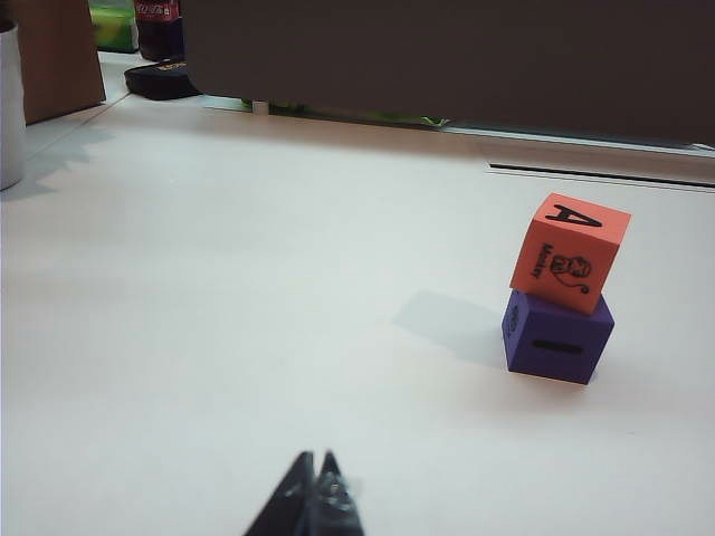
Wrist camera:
(1) Next: pixel (143, 325) or pixel (143, 180), which is closer to the camera? Answer in a sentence.
Solution: Checking pixel (143, 325) against pixel (143, 180), the one with less depth is pixel (143, 325).
(2) Pixel (543, 76) or pixel (74, 345), farther from camera? Answer in a sentence.
Solution: Between pixel (74, 345) and pixel (543, 76), the one that lies farther from the camera is pixel (543, 76).
(3) what's the real distance pixel (669, 20) to pixel (143, 180)
[inches] Answer in a sentence.
Solution: The 3D distance between pixel (669, 20) and pixel (143, 180) comes to 27.1 inches.
(4) Compute the norm of the vector from pixel (143, 325) to pixel (364, 44). [inches] Answer in a sentence.
Solution: Between pixel (143, 325) and pixel (364, 44), the distance is 20.2 inches.
(5) How much more distant from the viewpoint is pixel (364, 44) than pixel (585, 363)? [inches] Answer in a sentence.
Solution: In this image, pixel (364, 44) is behind pixel (585, 363) by roughly 14.5 inches.
